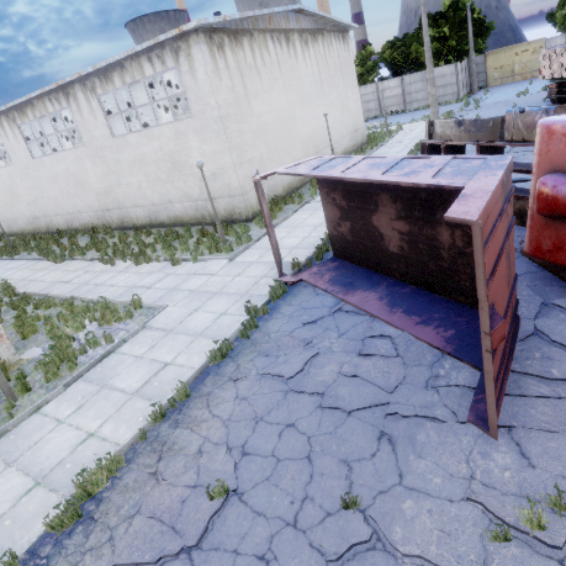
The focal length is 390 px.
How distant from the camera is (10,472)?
7.26 m

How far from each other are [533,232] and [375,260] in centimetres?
345

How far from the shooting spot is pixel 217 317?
409 inches

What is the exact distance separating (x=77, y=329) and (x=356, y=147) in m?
22.7

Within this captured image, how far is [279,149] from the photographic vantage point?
1916cm

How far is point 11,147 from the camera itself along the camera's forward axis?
78.5 feet

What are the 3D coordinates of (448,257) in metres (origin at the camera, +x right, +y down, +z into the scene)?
(3.28, -0.55, 7.81)

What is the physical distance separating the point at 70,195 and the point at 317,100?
1581cm

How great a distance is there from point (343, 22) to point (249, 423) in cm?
2593

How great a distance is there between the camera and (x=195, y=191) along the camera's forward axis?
1816cm

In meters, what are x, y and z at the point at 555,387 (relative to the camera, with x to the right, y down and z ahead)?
(3.95, 1.48, 5.90)

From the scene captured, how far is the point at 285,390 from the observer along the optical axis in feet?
24.1

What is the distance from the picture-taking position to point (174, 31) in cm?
1403

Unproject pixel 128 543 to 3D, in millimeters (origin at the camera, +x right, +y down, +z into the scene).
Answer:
(-1993, 3313, 5519)

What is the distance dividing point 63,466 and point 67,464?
6cm

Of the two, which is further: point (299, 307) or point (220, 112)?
point (220, 112)

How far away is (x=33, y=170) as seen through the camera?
24.0 metres

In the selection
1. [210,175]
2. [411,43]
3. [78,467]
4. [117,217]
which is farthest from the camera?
[411,43]

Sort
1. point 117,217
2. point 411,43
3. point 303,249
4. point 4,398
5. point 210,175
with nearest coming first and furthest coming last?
point 4,398 → point 303,249 → point 210,175 → point 117,217 → point 411,43

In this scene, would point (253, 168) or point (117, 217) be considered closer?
point (253, 168)

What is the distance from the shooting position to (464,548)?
447 cm

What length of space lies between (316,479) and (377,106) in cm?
4503

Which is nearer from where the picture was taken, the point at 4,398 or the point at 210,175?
the point at 4,398
